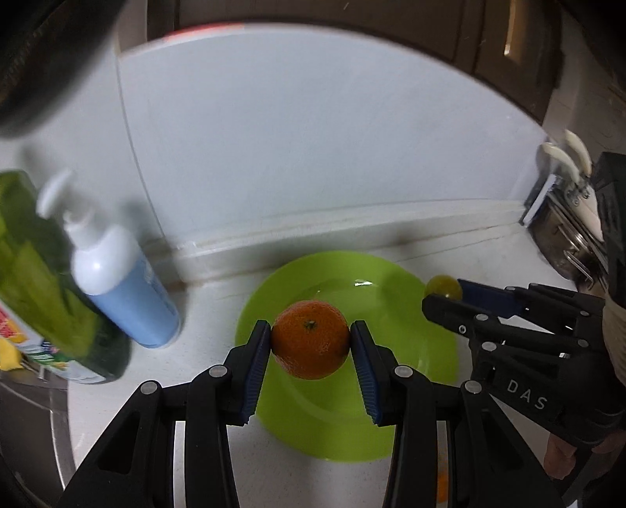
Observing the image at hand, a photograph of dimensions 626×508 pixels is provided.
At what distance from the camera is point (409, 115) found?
19.2 cm

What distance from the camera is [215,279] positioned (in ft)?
0.866

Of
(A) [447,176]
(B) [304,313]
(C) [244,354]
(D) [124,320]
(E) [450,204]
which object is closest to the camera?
(C) [244,354]

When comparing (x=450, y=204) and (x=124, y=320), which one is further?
(x=450, y=204)

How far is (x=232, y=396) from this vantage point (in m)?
0.066

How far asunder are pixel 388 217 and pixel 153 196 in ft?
0.873

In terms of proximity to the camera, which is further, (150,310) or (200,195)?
(200,195)

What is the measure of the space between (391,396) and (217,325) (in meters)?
0.205

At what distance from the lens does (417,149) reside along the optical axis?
229mm

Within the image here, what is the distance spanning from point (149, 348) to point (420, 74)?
15.26 inches

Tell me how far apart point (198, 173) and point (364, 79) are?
0.165 m

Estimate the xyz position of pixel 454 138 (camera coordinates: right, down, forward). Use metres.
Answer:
(0.178, -0.156, 0.225)

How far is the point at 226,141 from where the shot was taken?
6.66 inches

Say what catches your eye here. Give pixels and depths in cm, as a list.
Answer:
- green plate [411, 297]: 25.1 cm
- orange [310, 339]: 9.9 cm

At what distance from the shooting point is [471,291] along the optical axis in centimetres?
13.9

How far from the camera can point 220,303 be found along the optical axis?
0.247m

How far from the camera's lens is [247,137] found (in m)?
0.173

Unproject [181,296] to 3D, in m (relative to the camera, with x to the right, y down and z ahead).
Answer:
(-0.146, 0.036, 0.246)
